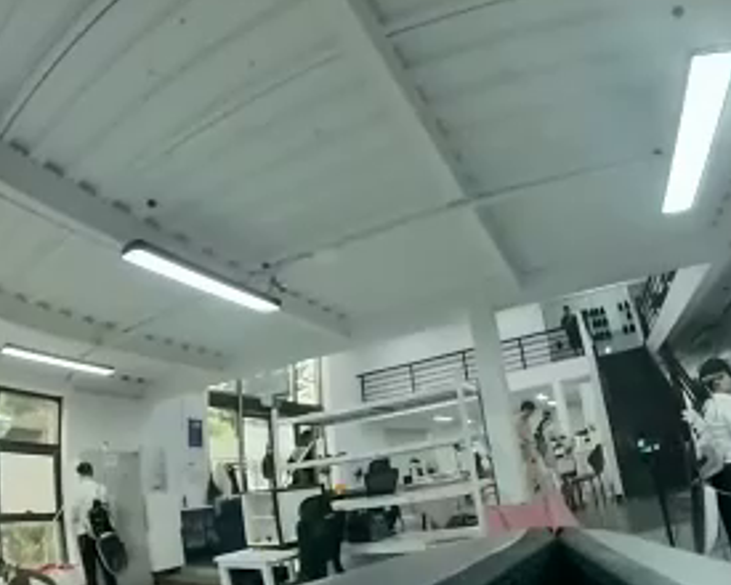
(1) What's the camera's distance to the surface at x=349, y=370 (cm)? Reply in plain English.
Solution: Approximately 598 centimeters.
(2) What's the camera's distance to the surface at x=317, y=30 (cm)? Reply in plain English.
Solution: Approximately 163 centimeters.
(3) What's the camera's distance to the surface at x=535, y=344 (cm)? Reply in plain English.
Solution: Approximately 449 centimeters.
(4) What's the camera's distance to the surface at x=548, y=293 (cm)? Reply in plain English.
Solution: Approximately 349 centimeters.
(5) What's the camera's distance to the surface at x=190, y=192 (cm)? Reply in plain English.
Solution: Approximately 259 centimeters.
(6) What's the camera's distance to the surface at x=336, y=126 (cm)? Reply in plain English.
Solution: Approximately 212 centimeters.
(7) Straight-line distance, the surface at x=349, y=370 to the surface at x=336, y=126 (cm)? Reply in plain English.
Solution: It's about 433 centimeters.
